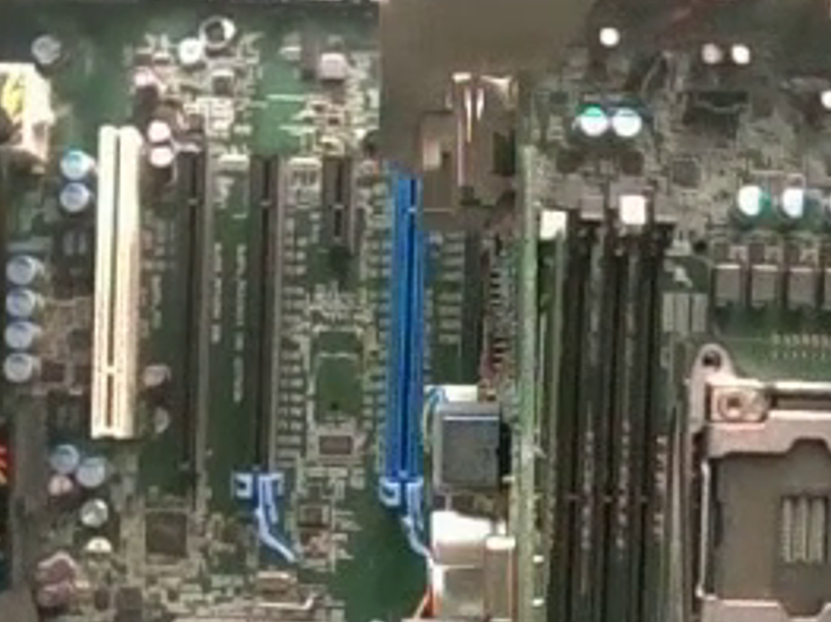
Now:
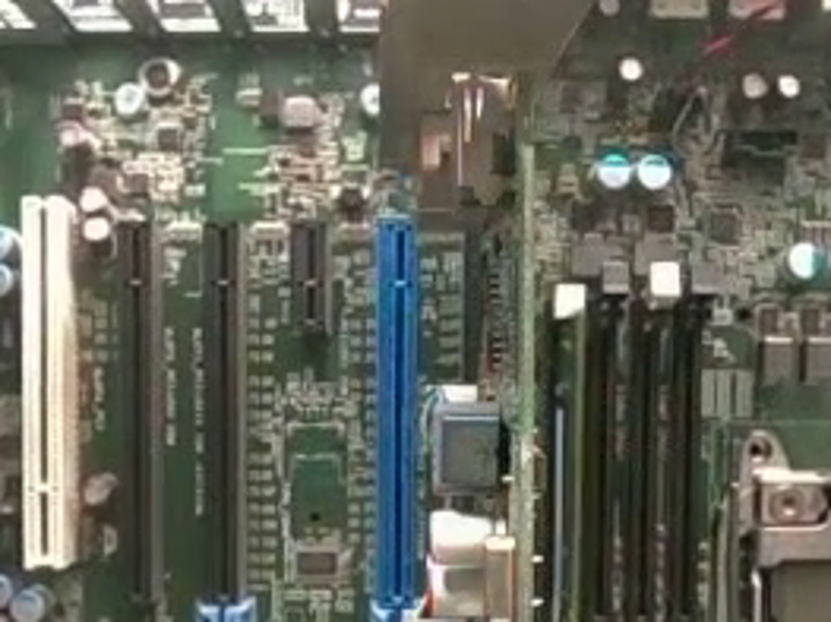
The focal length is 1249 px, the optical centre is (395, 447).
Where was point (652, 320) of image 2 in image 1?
[622, 246]
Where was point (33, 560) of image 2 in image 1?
[98, 430]
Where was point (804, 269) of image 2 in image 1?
[751, 209]
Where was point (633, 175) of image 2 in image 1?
[609, 125]
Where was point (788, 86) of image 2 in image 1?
[740, 55]
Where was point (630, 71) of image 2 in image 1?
[608, 38]
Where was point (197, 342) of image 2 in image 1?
[241, 257]
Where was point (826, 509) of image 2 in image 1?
[765, 411]
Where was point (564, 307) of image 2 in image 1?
[548, 230]
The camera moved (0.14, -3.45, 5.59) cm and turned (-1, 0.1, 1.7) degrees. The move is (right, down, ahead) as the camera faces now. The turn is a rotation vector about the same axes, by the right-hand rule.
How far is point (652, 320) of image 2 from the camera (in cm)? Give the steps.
In image 1: (622, 246)
Lens distortion: small
Corrected for the turn = (622, 246) rotated by (1, -0.1, -1.7) degrees = (614, 217)
Parallax in y = 217 - 320 = -103 px
Pixels from centre = 217 - 447 = -230 px
Depth = (focal length * move down - pixels from centre * move ahead) / parallax = (1249 * (-3.45) - (-230) * 5.59) / (-103) = (-4309.05 - (-1285.7)) / (-103) = -3023.35 / (-103) = 29.4 cm
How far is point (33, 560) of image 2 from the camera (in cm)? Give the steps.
In image 1: (98, 430)
Lens distortion: small
Corrected for the turn = (98, 430) rotated by (1, -0.1, -1.7) degrees = (95, 417)
Parallax in y = 417 - 560 = -143 px
Pixels from centre = 417 - 447 = -30 px
Depth = (focal length * move down - pixels from centre * move ahead) / parallax = (1249 * (-3.45) - (-30) * 5.59) / (-143) = (-4309.05 - (-167.7)) / (-143) = -4141.35 / (-143) = 29.0 cm
